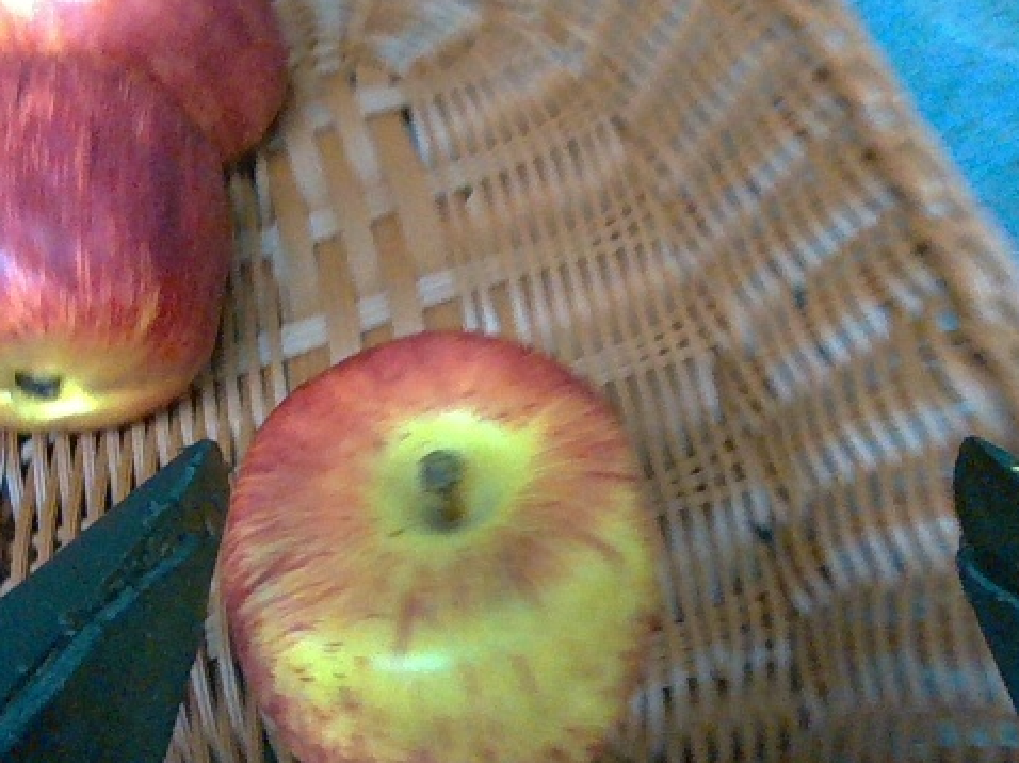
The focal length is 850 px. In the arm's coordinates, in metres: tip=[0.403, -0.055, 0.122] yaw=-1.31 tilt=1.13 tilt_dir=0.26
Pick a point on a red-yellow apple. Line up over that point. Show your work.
Red-yellow apple: at (440, 561)
Where the gripper would land: (553, 526)
Gap right in the image ≈ -0.017 m
Gap up in the image ≈ -0.005 m
Image right, in the arm's axes = (cos(yaw), sin(yaw)) = (cos(-1.31), sin(-1.31)) = (0.258, -0.966)
Image up, in the arm's axes = (-sin(yaw), cos(yaw)) = (0.966, 0.258)
Move = gap right * image right + gap up * image up = -0.017 * (0.258, -0.966) + (-0.005) * (0.966, 0.258) = (-0.009, 0.015) m
Target = tip + move = (0.403, -0.055) + (-0.009, 0.015) = (0.394, -0.040) m
Length of the move = sqrt((-0.009)^2 + 0.015^2) = 0.017 m
Lined up to begin with (within 0.02 m)? 0.017 < 0.02, so yes
